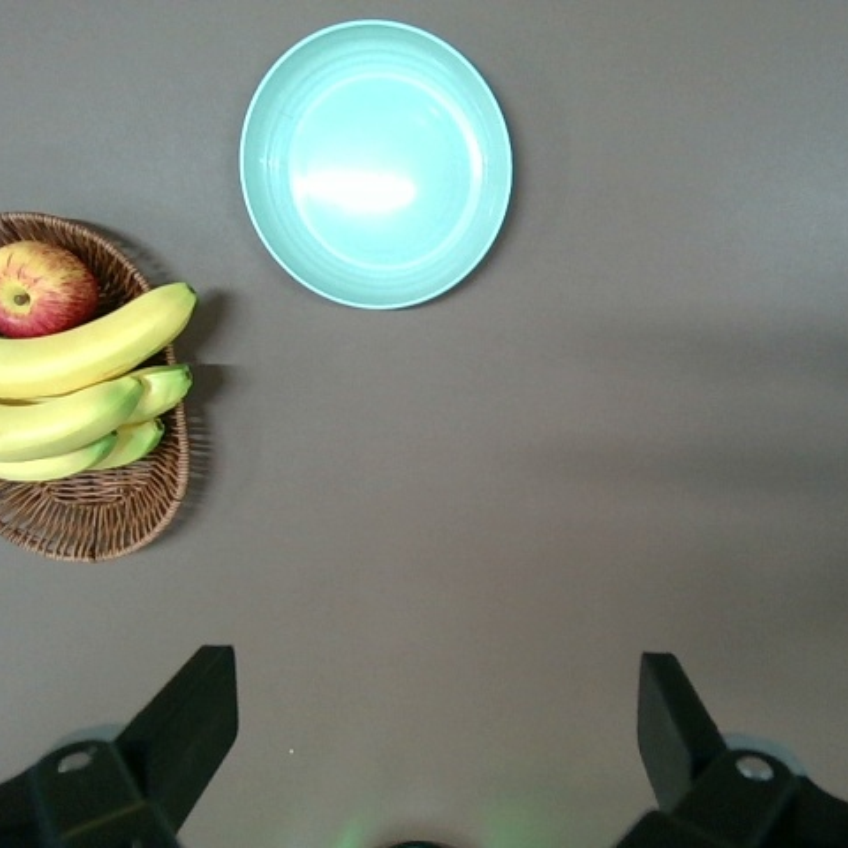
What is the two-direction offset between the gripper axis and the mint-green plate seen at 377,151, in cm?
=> 6.9 to the left, 24.0 up
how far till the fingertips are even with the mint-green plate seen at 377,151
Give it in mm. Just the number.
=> 366
